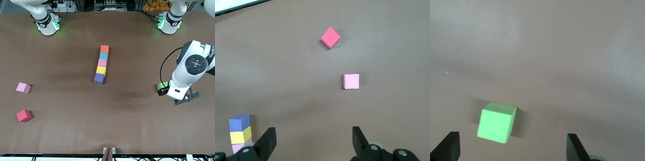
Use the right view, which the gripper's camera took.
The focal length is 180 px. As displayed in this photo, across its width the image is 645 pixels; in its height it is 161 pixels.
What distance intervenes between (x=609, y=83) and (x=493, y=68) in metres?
0.253

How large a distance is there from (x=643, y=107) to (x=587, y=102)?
0.115m

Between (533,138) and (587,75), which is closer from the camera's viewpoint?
(587,75)

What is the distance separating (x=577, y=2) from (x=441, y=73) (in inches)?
13.34

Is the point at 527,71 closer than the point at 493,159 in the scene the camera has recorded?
Yes

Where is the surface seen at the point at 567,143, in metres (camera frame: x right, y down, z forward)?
(0.024, 0.052, 0.152)

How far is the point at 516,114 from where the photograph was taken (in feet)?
1.356

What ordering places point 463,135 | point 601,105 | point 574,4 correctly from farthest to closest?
1. point 463,135
2. point 601,105
3. point 574,4

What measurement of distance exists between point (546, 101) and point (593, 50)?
0.479ft

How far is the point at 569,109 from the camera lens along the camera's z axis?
1.331 ft

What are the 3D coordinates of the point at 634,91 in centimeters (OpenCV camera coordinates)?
(20.3, 2.2, 39.4)

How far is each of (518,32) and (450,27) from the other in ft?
0.503

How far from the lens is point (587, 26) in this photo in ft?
1.243

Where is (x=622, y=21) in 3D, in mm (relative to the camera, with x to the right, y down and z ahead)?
(171, -119, 375)

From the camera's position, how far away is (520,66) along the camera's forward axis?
1.302 ft

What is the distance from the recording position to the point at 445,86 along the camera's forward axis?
1.351ft

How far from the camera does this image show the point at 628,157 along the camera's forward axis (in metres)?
0.415

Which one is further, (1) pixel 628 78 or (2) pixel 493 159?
(2) pixel 493 159

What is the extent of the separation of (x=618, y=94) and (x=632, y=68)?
0.062 metres

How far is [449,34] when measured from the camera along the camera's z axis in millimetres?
393

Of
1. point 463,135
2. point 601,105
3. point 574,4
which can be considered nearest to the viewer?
point 574,4

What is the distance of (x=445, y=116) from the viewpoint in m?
0.422

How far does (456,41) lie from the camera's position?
0.395 metres
